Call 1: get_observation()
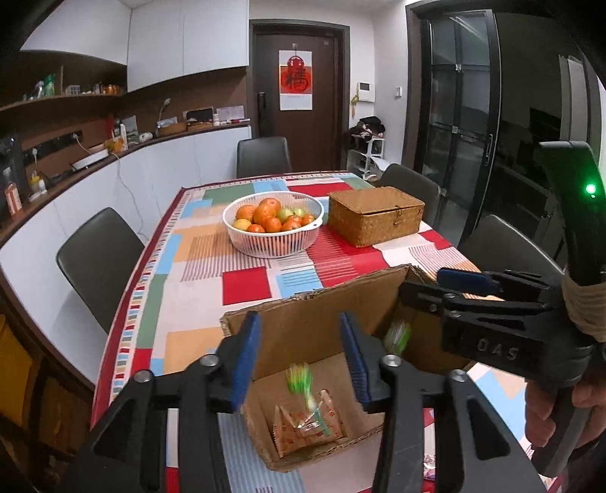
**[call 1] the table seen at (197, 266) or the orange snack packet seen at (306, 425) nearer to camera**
The orange snack packet is closest.

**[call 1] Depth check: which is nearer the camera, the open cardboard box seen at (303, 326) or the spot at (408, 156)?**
The open cardboard box seen at (303, 326) is the nearer one.

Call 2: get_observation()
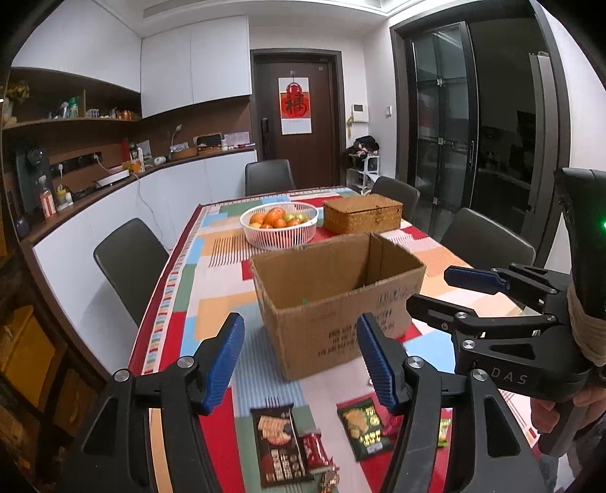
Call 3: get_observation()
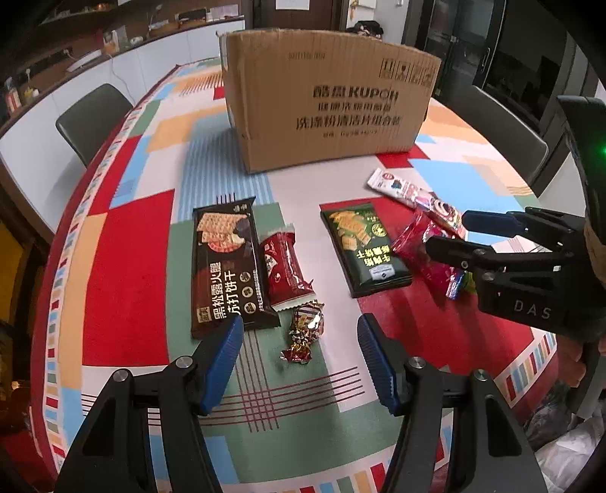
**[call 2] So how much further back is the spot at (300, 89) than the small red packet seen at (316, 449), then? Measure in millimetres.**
Roughly 1858 mm farther from the camera.

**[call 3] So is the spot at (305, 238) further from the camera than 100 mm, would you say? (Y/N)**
Y

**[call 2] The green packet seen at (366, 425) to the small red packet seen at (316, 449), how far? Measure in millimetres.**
About 75 mm.

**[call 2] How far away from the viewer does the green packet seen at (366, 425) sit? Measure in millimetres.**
The depth is 245 mm.

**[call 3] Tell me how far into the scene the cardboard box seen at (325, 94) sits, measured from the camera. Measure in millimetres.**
About 181 mm from the camera.

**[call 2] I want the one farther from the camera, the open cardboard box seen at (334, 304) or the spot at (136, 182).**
It would be the spot at (136, 182).

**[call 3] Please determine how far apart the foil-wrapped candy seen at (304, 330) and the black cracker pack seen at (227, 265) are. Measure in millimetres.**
I'd say 74 mm.

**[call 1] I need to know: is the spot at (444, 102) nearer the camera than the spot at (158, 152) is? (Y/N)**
Y

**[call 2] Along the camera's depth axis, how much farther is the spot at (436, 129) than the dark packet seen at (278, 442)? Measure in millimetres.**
Around 1198 mm, I think.

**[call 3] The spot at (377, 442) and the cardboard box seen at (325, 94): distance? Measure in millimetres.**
They're about 290 mm apart.

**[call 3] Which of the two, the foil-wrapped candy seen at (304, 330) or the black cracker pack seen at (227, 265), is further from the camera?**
The black cracker pack is the more distant one.

